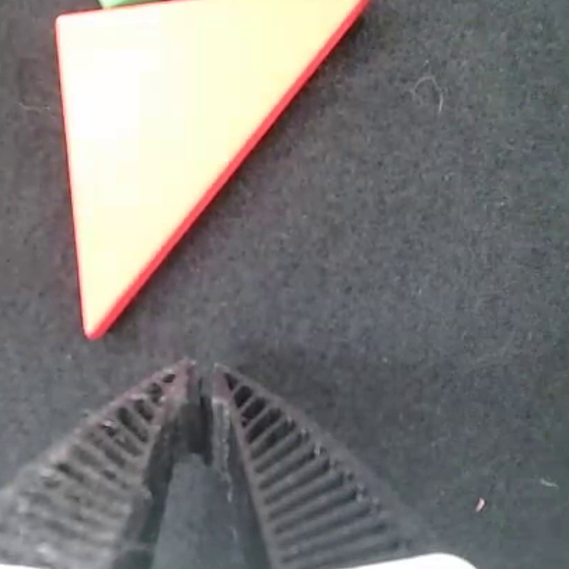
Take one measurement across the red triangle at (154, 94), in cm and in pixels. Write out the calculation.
Physical size ≈ 5.0 cm
Endpoints: (58, 17), (240, 164)
Size in the image = √((240 - 58)² + (164 - 17)²) = 234 px
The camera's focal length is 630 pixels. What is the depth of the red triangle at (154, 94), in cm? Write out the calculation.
Distance = focal length · physical size / size in the image = 630 · 5.0 / 234 = 13.5 cm
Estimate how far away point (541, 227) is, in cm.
13.8
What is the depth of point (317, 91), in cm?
14.1
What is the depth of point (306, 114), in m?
0.141
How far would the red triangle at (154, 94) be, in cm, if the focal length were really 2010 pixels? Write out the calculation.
Distance = focal length · physical size / size in the image = 2010 · 5.0 / 234 = 42.9 cm
